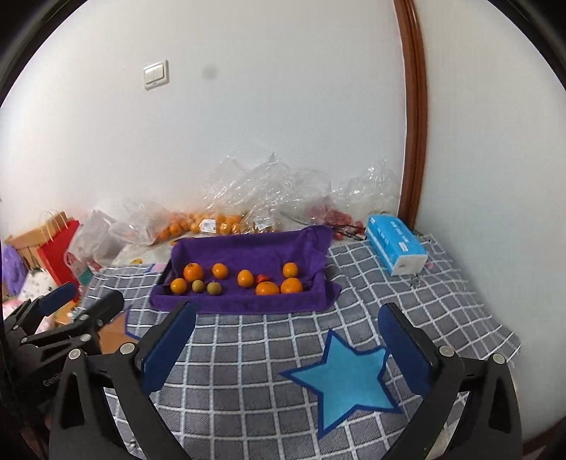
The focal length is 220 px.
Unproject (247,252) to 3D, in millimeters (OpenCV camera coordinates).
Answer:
(-94, 25, 517)

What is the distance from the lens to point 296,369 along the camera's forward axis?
26.9cm

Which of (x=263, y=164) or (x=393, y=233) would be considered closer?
(x=393, y=233)

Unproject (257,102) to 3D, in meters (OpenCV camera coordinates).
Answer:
(-0.083, -0.391, 0.520)

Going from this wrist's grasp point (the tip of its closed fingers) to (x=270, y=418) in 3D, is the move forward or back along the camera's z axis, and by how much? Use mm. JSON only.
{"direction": "forward", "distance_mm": 80}

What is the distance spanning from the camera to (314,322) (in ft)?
1.125

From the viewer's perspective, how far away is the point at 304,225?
57.3 centimetres

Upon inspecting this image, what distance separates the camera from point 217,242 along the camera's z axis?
0.523 metres

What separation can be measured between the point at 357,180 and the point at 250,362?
0.570 m

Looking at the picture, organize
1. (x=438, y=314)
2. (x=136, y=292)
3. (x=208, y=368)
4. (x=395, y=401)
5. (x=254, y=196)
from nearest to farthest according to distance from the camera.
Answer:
(x=395, y=401) < (x=208, y=368) < (x=438, y=314) < (x=136, y=292) < (x=254, y=196)

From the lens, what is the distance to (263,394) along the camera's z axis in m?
0.237

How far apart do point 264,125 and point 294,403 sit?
638 mm

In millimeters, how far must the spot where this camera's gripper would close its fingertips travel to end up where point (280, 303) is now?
239

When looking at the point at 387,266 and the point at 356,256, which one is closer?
the point at 387,266

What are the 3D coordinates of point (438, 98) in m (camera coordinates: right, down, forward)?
(0.436, -0.414, 0.410)

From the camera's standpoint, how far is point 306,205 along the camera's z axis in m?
0.531

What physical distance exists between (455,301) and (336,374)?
27.8 centimetres

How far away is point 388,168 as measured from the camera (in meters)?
0.636

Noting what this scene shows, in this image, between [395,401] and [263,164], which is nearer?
[395,401]

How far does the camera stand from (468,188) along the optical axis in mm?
394

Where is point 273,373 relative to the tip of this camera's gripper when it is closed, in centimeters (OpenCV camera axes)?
(-1.9, 14.6, 13.5)

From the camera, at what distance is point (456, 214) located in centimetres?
46.0

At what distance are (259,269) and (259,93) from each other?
477 millimetres

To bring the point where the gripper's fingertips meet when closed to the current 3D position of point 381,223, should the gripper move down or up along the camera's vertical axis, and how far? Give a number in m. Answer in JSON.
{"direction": "up", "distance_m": 0.078}

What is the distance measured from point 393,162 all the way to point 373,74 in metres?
0.303

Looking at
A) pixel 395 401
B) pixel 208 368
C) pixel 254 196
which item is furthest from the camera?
pixel 254 196

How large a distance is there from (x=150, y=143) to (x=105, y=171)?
0.770 feet
